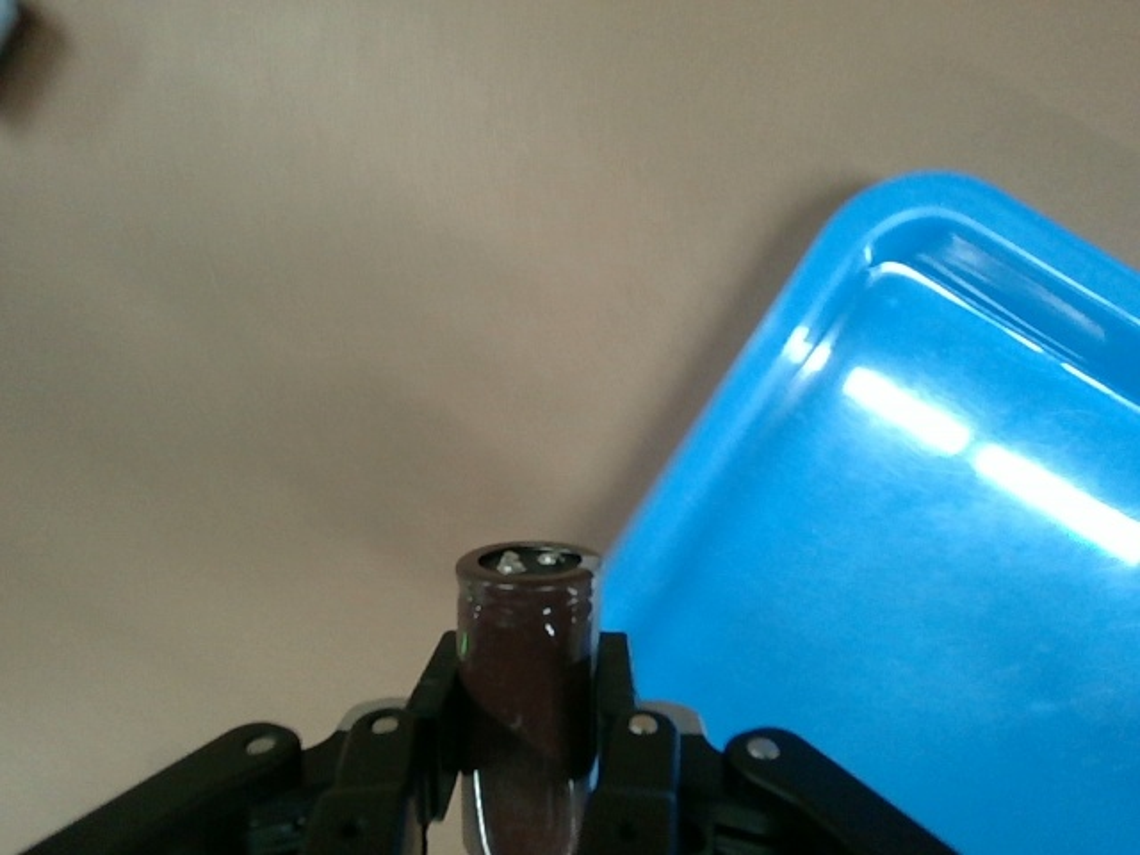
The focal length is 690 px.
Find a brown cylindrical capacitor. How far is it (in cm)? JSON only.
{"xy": [528, 595], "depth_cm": 12.3}
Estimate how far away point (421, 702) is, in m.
0.128
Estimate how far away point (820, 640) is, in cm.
25.8
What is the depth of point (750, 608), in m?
0.259
